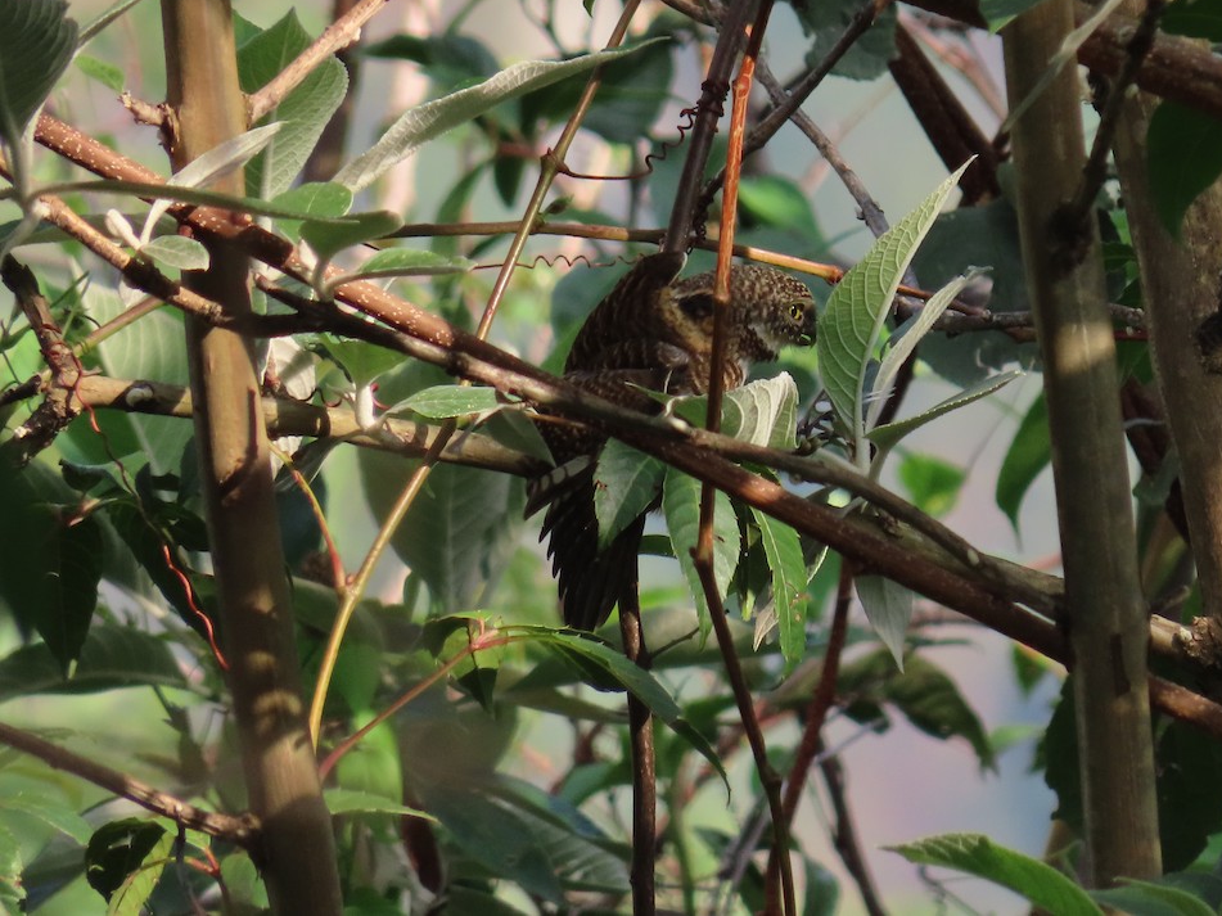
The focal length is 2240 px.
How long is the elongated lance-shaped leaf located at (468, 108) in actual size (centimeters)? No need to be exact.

13 cm.

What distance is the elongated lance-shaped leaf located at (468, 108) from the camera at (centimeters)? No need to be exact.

84 cm.

